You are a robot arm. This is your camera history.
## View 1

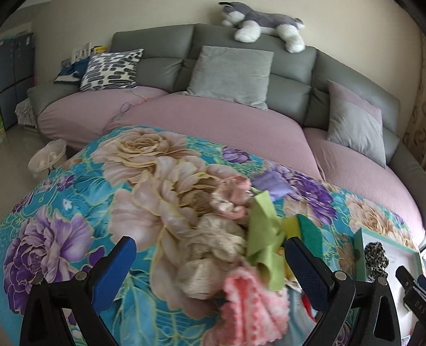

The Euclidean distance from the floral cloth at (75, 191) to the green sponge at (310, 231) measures 38.7 centimeters.
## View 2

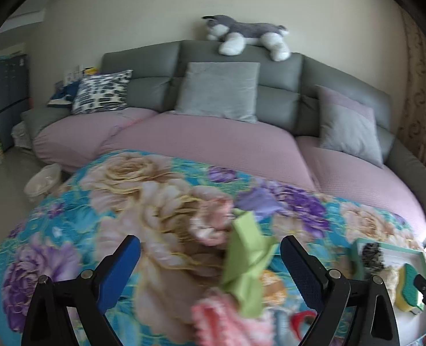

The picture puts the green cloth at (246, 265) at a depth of 16.3 centimeters.
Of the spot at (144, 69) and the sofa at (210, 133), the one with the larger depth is the spot at (144, 69).
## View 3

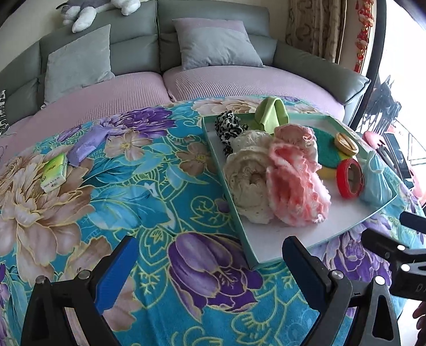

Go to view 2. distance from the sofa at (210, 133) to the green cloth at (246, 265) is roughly 50.8 centimeters
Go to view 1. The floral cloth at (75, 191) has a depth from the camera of 24.3 centimeters.
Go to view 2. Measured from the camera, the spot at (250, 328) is 11.9 centimeters away.
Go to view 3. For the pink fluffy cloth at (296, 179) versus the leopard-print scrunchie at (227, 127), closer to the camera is the pink fluffy cloth.
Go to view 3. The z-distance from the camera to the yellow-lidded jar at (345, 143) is 22.7 centimeters.
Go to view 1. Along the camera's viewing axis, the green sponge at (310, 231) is 21.0 centimeters out.
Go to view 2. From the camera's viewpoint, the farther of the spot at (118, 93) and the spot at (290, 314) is the spot at (118, 93).
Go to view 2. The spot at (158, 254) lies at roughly 22.0 centimeters from the camera.
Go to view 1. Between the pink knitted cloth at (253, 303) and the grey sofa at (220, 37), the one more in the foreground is the pink knitted cloth.
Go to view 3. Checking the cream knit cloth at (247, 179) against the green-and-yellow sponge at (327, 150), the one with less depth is the cream knit cloth.
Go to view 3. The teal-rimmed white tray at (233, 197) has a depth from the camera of 18.3 centimeters.
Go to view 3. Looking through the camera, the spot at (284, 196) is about 15.3 centimeters away.
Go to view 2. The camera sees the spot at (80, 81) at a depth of 86.8 centimeters.
